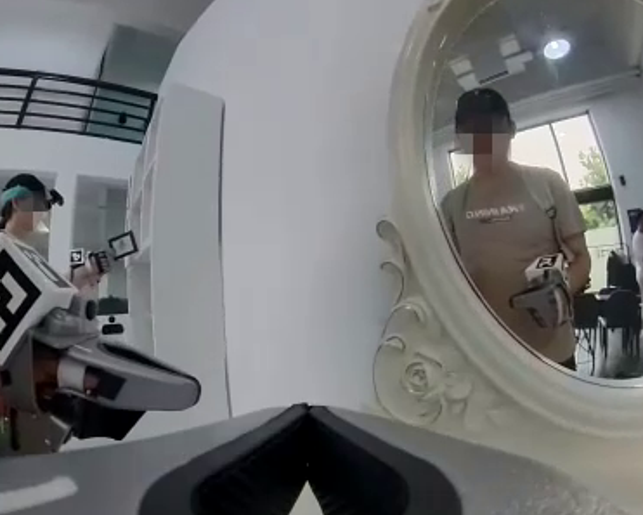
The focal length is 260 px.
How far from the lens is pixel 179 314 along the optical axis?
0.753 metres

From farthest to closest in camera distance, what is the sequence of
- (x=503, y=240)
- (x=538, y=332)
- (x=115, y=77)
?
(x=115, y=77)
(x=503, y=240)
(x=538, y=332)

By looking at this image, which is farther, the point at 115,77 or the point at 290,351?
the point at 115,77

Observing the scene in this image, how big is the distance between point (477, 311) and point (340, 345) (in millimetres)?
260

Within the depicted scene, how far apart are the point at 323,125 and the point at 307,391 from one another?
0.576m

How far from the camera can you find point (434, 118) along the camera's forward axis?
1.200 feet

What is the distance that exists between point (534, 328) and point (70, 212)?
9.504ft

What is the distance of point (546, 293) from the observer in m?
0.259

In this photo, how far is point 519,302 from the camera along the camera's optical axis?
278 mm

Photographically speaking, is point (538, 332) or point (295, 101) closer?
point (538, 332)

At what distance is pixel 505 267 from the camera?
0.296 metres

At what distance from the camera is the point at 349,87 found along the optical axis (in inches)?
19.20

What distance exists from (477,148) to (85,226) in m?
3.535

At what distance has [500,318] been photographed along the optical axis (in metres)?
0.286

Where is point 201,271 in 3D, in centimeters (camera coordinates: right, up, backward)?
(-40.1, -4.2, -82.7)

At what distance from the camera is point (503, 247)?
0.300 metres

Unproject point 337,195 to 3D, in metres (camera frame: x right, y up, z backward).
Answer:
(0.030, 0.120, -0.498)
